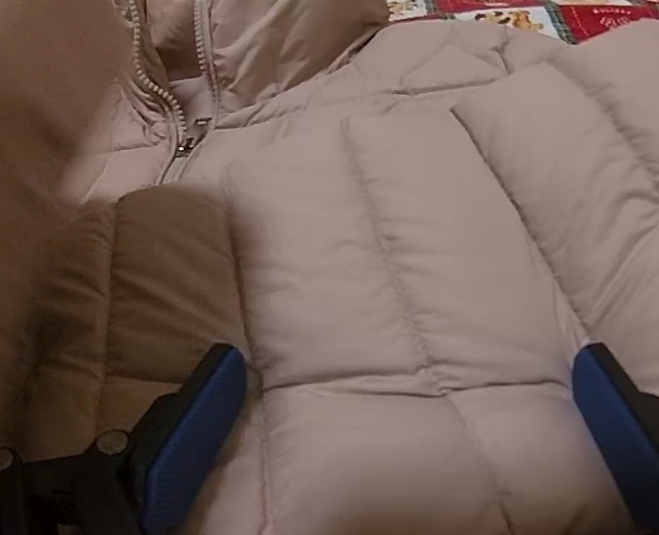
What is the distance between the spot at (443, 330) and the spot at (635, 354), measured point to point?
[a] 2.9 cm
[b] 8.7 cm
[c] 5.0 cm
c

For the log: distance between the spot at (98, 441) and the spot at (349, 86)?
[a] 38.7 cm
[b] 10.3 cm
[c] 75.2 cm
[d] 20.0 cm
d

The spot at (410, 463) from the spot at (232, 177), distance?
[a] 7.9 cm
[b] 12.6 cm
b

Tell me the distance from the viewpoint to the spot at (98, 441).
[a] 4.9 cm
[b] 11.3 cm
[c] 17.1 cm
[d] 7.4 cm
d

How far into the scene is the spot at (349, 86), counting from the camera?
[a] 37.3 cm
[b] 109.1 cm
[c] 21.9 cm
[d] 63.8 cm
c

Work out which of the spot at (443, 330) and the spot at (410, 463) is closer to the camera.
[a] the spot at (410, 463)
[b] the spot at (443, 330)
a

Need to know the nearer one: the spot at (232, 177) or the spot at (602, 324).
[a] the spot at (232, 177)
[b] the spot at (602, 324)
b

